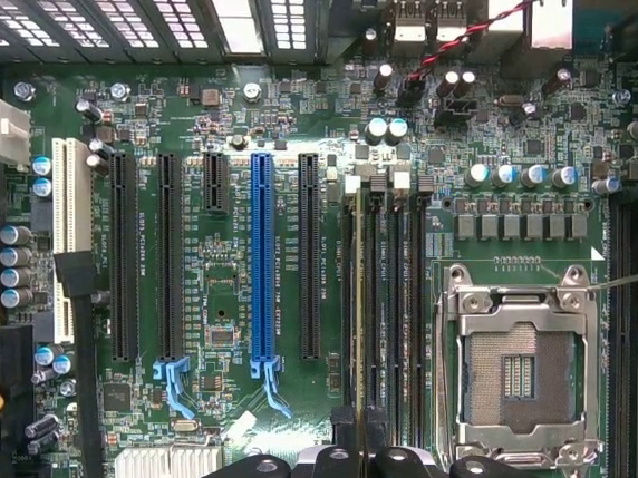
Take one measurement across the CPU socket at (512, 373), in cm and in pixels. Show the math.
Physical span ≈ 6.7 cm
Edge pixels: (456, 375), (597, 372)
Span in pixels = √((597 − 456)² + (375 − 372)²) = 141 px
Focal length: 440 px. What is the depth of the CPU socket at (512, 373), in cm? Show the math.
Depth = focal length × physical span ÷ span in pixels = 440 × 6.7 ÷ 141 = 20.9 cm
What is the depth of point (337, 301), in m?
0.199
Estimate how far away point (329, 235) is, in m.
0.198
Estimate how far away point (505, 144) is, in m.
0.201
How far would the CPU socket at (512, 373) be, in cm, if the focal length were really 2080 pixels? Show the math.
Depth = focal length × physical span ÷ span in pixels = 2080 × 6.7 ÷ 141 = 98.8 cm
